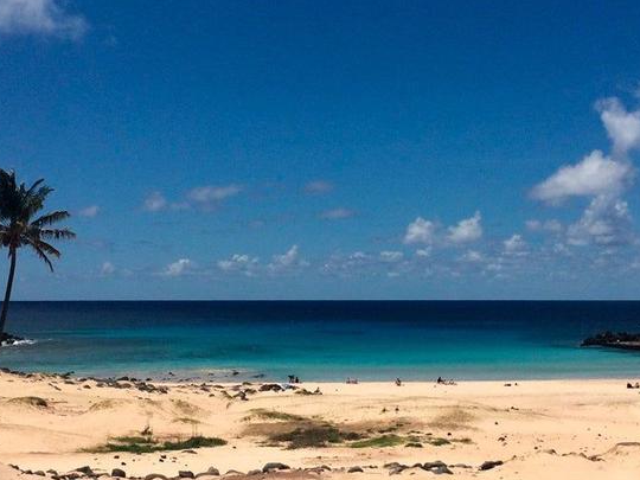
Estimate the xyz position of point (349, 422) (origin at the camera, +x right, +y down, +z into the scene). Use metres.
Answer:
(1.20, 7.20, 30.61)

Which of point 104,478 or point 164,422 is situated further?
point 164,422

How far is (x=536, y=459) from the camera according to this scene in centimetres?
1824

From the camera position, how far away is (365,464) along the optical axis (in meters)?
19.4

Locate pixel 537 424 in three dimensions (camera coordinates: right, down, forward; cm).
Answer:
(907, 772, 3186)

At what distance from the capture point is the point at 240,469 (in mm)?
19273

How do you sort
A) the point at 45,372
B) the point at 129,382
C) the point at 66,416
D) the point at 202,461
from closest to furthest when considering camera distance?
the point at 202,461, the point at 66,416, the point at 129,382, the point at 45,372

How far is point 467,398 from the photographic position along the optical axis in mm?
47422

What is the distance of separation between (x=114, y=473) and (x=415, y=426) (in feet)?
47.2

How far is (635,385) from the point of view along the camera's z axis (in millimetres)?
56581

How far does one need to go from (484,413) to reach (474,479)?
1843 cm

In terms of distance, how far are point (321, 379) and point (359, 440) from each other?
39.7m

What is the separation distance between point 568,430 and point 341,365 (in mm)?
49246

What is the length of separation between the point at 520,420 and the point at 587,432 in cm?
375

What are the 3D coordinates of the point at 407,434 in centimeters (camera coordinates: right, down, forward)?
(316, 697, 2771)

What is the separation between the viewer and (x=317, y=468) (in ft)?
57.4

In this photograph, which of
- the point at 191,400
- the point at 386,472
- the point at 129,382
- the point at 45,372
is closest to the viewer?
the point at 386,472

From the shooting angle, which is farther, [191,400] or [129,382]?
[129,382]

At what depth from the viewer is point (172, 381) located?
6221 cm

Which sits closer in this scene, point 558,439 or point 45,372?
point 558,439

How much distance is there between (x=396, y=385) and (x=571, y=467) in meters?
40.2

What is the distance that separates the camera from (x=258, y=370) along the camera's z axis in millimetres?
72784

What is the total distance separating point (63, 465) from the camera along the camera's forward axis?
20687 millimetres
